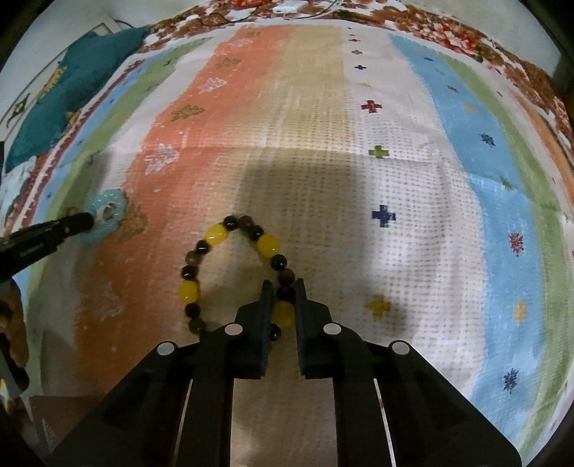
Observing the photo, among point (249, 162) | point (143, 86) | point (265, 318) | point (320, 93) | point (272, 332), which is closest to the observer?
point (265, 318)

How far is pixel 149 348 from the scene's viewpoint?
0.111m

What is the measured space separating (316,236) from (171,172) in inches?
5.26

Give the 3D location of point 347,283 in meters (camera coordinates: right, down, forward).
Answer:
(0.035, 0.027, 0.120)

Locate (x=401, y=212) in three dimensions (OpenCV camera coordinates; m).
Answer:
(0.076, -0.015, 0.131)

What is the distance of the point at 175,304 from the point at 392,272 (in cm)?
13.4

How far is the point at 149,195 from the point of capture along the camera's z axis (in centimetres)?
15.9

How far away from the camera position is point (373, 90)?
0.189m

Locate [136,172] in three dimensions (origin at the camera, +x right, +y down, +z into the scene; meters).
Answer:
(-0.145, -0.061, 0.173)

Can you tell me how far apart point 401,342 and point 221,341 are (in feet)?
0.219

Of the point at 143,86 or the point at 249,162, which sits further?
the point at 143,86

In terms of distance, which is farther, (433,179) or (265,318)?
(433,179)

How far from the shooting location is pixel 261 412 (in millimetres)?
94

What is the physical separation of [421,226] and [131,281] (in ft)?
0.673

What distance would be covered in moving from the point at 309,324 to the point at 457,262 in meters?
0.108

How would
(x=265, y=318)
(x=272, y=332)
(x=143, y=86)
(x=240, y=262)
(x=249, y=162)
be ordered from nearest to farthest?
(x=265, y=318) → (x=272, y=332) → (x=240, y=262) → (x=249, y=162) → (x=143, y=86)

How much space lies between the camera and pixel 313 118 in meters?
0.175

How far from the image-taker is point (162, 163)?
172 millimetres

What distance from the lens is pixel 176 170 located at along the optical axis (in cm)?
16.6

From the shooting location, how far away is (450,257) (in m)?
0.114

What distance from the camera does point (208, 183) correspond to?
156 millimetres

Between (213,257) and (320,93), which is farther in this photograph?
(320,93)

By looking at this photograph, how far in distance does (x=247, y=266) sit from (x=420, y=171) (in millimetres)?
143
